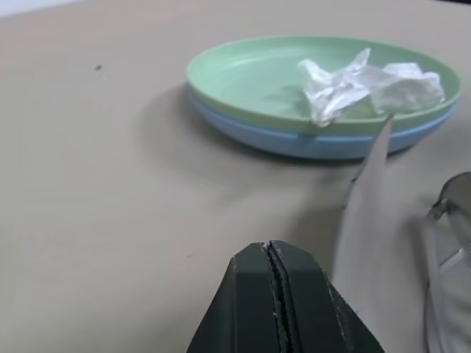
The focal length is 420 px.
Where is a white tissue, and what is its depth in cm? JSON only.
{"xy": [397, 88], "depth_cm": 23.3}
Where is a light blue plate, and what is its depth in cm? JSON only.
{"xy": [287, 143], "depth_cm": 24.0}
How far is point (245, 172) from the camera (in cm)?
25.5
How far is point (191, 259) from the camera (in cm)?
19.8
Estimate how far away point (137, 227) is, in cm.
21.7
